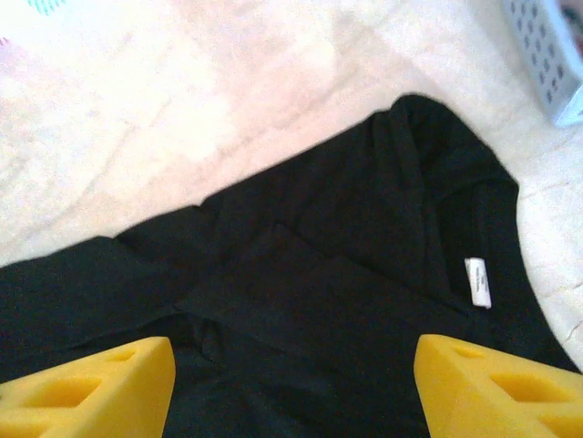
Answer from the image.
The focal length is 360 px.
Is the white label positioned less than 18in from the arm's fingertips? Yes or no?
Yes.

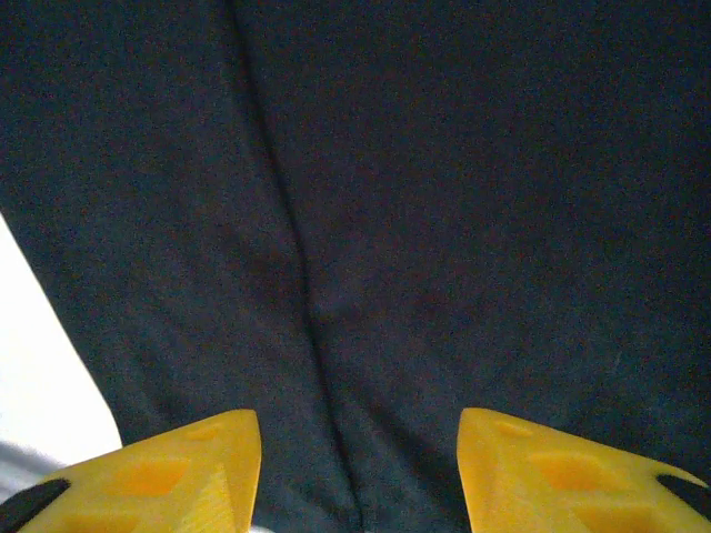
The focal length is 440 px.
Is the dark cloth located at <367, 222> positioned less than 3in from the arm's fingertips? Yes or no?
Yes.

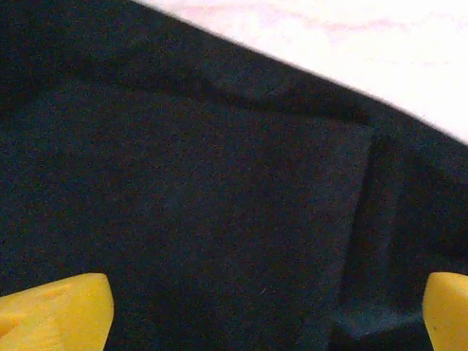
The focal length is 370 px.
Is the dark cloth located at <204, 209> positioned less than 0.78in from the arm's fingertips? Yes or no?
No.

